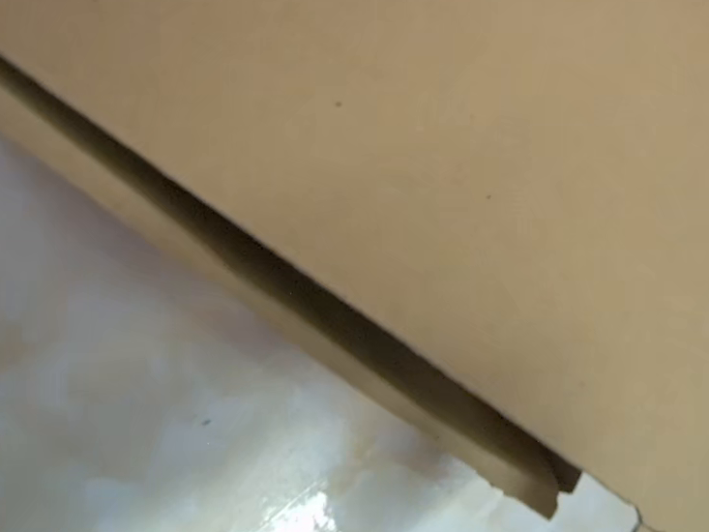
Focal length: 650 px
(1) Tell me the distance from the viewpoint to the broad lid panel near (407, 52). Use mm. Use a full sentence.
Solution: Relative to the camera, the broad lid panel near (407, 52) sits at a depth of 129 millimeters.
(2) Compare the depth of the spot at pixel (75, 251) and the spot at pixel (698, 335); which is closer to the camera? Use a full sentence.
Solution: Between the spot at pixel (698, 335) and the spot at pixel (75, 251), the nearer to the camera turns out to be the spot at pixel (698, 335).
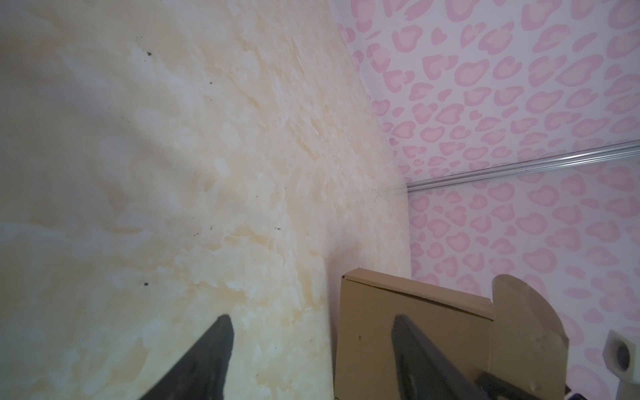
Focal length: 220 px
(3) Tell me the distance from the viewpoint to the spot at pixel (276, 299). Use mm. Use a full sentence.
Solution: Relative to the camera, the spot at pixel (276, 299) sits at a depth of 228 millimeters.
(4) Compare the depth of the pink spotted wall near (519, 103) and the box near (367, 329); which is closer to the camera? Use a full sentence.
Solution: Between the box near (367, 329) and the pink spotted wall near (519, 103), the nearer to the camera turns out to be the box.
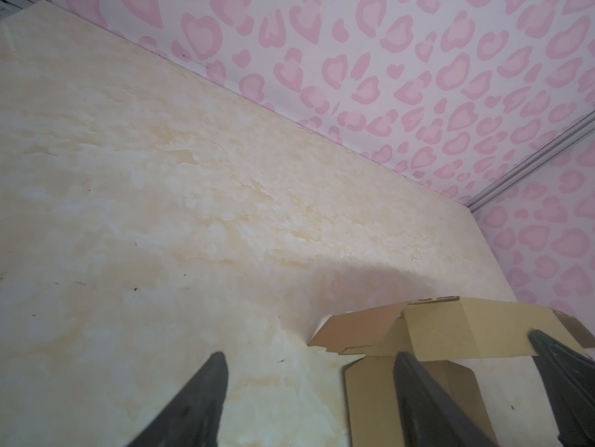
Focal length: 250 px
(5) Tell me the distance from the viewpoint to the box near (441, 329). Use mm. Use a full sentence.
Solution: Relative to the camera, the box near (441, 329) sits at a depth of 205 millimeters.
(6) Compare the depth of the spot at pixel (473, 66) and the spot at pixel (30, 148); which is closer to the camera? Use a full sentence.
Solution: Between the spot at pixel (30, 148) and the spot at pixel (473, 66), the nearer to the camera turns out to be the spot at pixel (30, 148).
